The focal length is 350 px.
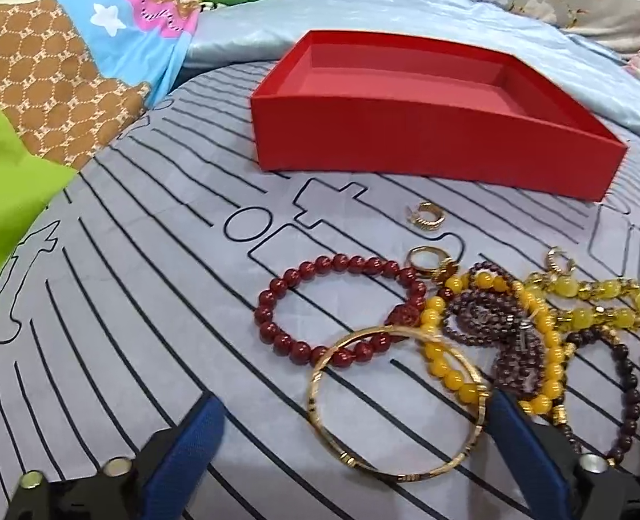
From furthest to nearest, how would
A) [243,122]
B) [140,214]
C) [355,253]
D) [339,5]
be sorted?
[339,5], [243,122], [140,214], [355,253]

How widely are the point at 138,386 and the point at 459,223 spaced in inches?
6.73

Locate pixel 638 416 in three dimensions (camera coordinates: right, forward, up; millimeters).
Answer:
(134, 91, -63)

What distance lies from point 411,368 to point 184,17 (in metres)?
0.633

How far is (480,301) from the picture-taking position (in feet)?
0.441

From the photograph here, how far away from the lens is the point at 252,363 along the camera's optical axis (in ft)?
0.414

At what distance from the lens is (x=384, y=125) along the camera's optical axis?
0.589 ft

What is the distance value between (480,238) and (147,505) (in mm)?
177

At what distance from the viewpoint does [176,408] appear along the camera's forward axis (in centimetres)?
11.3

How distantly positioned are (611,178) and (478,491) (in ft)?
0.710

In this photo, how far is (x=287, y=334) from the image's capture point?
0.432 feet

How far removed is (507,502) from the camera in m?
0.084

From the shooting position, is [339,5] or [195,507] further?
[339,5]

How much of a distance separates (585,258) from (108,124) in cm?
41.3

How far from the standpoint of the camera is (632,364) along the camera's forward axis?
0.108 metres

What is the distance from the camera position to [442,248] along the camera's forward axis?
163 mm

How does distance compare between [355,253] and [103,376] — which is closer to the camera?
[103,376]

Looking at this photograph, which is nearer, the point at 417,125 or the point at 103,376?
the point at 103,376

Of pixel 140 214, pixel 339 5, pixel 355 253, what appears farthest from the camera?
pixel 339 5

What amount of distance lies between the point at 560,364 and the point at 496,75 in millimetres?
367

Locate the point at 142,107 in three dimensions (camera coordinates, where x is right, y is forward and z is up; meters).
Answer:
(-0.199, 0.329, 0.172)

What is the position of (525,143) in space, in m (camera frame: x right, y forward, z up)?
(0.117, 0.172, 0.071)

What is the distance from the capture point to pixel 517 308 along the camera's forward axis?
0.413ft
